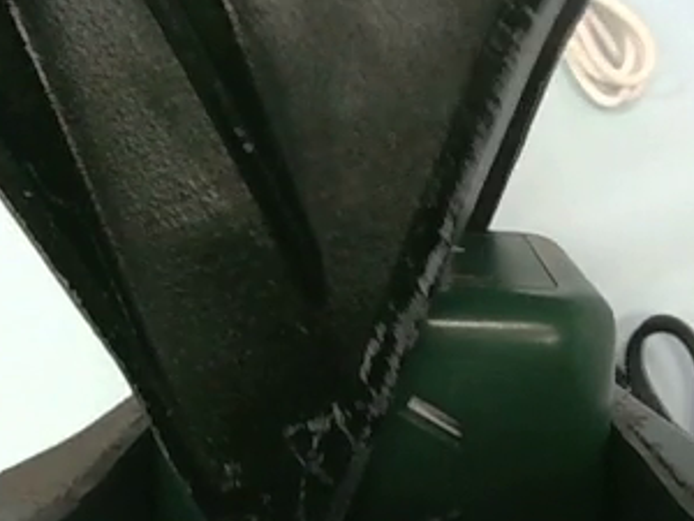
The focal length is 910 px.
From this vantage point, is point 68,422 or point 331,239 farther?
point 68,422

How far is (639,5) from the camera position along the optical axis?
0.565 metres

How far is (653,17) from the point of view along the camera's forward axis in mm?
564

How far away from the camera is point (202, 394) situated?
0.320 ft

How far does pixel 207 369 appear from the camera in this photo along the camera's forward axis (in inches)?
3.83

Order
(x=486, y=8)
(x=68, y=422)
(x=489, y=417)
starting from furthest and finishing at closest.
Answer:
(x=68, y=422) → (x=489, y=417) → (x=486, y=8)

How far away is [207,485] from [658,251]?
43.7cm

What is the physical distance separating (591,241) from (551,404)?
398 millimetres

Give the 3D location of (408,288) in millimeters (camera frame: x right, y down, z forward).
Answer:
(6, 3, 92)

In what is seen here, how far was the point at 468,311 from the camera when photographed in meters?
0.105

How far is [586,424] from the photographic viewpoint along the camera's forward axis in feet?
0.346

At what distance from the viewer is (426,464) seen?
106 mm

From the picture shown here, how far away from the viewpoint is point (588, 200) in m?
0.499

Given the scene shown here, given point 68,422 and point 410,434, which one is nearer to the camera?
point 410,434

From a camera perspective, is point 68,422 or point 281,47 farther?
point 68,422

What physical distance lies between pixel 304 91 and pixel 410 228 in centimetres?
1.7

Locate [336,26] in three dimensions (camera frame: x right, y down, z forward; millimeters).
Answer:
(-1, -23, 89)

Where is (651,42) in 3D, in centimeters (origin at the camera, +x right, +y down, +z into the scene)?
(18.5, -13.2, 54.6)

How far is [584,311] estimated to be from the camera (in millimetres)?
106

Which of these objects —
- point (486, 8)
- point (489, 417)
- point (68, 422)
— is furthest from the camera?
point (68, 422)
